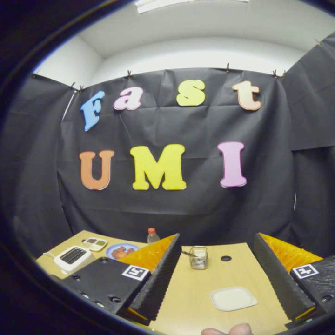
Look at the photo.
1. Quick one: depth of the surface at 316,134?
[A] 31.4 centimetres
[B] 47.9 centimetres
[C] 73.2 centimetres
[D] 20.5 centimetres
B
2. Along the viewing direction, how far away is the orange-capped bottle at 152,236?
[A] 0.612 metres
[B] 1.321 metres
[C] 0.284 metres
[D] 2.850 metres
A
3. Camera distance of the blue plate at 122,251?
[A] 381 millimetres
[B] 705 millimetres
B
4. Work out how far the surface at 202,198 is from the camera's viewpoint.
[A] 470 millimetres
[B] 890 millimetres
B
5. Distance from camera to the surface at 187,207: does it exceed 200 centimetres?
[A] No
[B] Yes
A
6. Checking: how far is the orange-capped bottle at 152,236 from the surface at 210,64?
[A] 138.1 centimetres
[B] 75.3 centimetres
A
